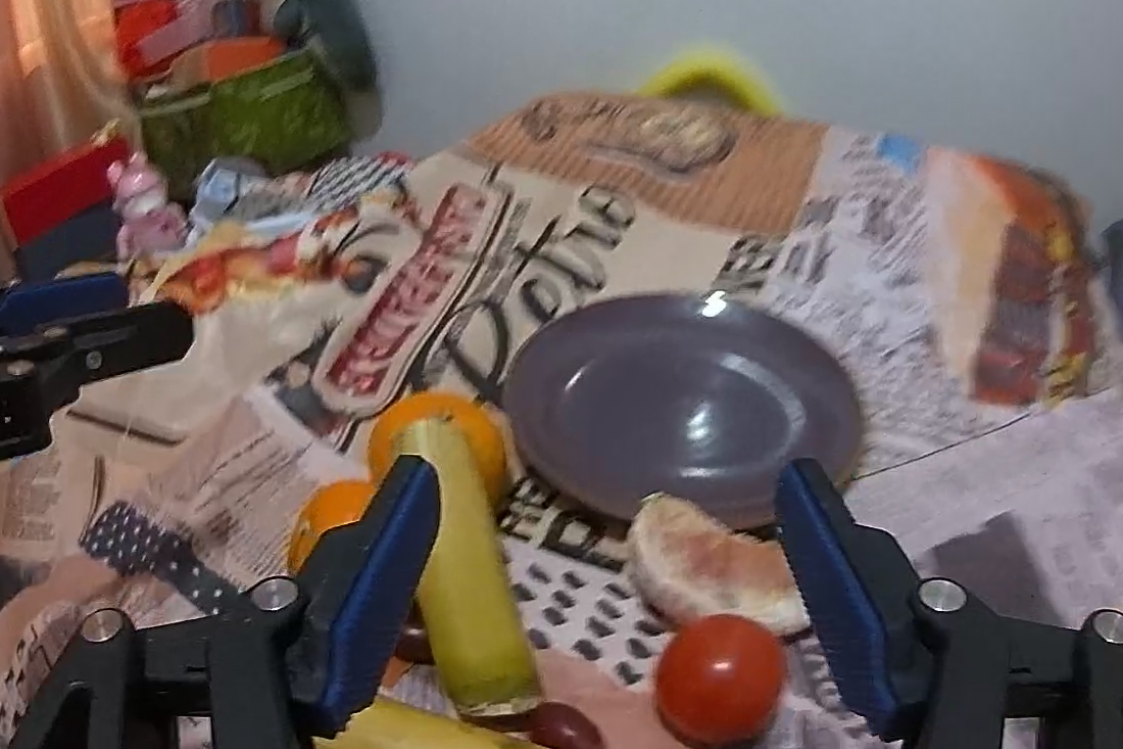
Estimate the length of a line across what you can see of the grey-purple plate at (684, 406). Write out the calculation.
True size ≈ 19.3 cm
Edge pixels: (502, 394), (865, 421)
Size in pixels = sqrt((865 - 502)^2 + (421 - 394)^2) = 364 px
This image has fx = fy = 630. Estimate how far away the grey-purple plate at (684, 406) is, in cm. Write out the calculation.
Distance = focal length * true size / size in pixels = 630 * 19.3 / 364 = 33.4 cm
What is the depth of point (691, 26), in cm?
126.9
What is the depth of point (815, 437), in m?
0.310
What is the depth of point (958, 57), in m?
1.103
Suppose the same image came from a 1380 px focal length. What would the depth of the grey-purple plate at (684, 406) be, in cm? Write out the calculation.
Distance = focal length * true size / size in pixels = 1380 * 19.3 / 364 = 73.2 cm
